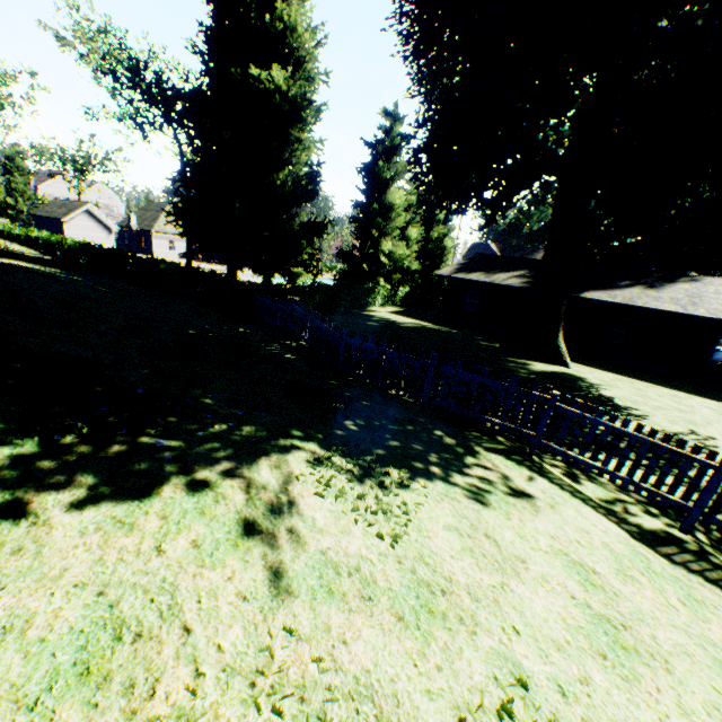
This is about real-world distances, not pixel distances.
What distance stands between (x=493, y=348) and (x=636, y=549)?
17161 millimetres

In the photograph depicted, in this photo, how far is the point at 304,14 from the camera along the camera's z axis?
83.3 ft

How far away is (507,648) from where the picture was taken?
9.73ft

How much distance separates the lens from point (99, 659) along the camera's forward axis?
2.14 m

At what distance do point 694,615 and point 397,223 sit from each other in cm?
3153

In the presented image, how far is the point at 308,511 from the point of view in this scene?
3.87 m

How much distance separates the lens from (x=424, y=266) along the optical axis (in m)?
40.8

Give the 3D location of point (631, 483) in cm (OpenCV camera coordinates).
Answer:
(472, 214, 630)

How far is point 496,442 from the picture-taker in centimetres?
726

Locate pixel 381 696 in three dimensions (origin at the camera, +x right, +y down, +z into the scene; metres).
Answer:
(0.14, 2.23, 2.40)

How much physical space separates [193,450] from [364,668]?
9.54ft

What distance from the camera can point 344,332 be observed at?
9.29 m

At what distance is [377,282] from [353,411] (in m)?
27.1

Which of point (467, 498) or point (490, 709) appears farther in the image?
point (467, 498)

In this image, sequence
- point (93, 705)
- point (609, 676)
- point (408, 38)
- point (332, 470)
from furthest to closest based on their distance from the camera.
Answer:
point (408, 38)
point (332, 470)
point (609, 676)
point (93, 705)

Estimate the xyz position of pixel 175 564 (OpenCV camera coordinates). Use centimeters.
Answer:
(-144, 158, 280)

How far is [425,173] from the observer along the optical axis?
20875 mm

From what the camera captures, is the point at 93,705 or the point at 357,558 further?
the point at 357,558

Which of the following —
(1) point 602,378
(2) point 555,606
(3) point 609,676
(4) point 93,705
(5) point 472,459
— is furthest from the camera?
(1) point 602,378

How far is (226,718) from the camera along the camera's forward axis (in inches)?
81.7

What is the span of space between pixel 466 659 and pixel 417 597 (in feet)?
1.85

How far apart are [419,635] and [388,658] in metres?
0.35

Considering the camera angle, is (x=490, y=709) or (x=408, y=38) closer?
(x=490, y=709)
